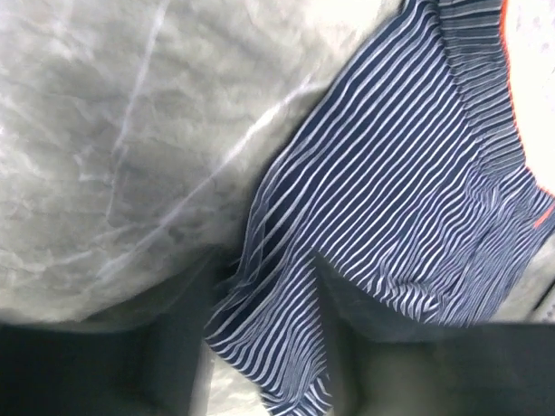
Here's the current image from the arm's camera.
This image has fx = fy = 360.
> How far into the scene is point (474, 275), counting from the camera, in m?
0.304
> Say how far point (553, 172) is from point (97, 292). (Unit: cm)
34.9
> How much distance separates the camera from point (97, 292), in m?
0.135
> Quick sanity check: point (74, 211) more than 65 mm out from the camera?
yes
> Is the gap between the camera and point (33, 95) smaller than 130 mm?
yes
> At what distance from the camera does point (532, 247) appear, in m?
0.340
